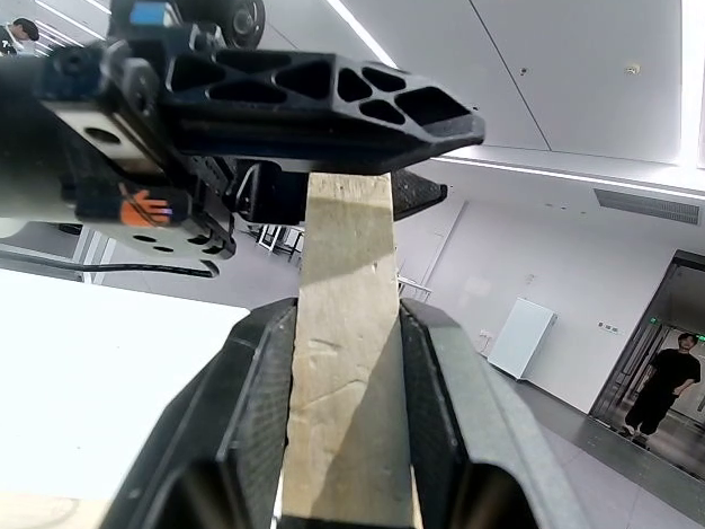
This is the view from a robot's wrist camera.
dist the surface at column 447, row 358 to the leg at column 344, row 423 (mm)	29
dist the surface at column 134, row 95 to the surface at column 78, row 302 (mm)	621
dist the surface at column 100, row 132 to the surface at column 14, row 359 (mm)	449
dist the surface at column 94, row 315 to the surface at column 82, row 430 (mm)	269
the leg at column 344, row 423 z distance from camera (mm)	76
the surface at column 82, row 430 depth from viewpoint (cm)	32.0
